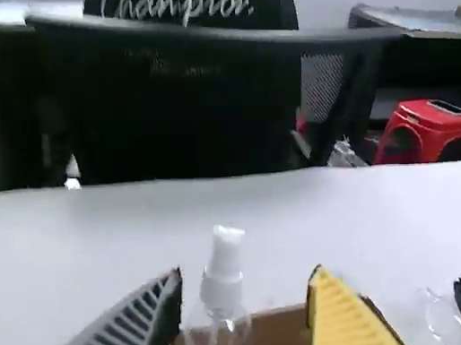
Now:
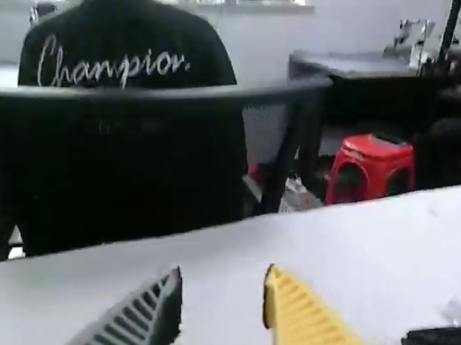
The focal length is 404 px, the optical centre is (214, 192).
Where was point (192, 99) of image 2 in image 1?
[255, 39]
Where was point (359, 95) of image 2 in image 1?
[423, 56]
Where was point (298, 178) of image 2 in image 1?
[346, 140]
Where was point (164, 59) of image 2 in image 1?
[228, 1]
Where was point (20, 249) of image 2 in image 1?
[74, 180]
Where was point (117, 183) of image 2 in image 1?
[170, 123]
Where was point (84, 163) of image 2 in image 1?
[141, 100]
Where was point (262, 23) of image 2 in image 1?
out of view
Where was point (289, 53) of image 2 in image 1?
[351, 5]
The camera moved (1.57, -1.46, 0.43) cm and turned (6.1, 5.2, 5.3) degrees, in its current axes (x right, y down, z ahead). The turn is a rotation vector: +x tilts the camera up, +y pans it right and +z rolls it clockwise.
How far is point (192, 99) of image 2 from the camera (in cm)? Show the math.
In image 1: (255, 39)
Lens distortion: small
Without the rotation = (255, 39) rotated by (-6.1, -5.2, -5.3) degrees = (206, 86)
Shift in x = 206 − 192 = 14 px
Pixels from centre = 206 − 214 = -8 px
Depth = (focal length × move right − pixels from centre × move ahead) / shift = (404 × 1.57 − (-8) × 0.43) / 14 = (634.28 − (-3.44)) / 14 = 637.72 / 14 = 45.6 cm
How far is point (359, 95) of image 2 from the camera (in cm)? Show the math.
In image 1: (423, 56)
Lens distortion: small
Without the rotation = (423, 56) rotated by (-6.1, -5.2, -5.3) degrees = (363, 91)
Shift in x = 363 − 359 = 4 px, too small to triangulate
Estimated depth ≈ 169.3 cm
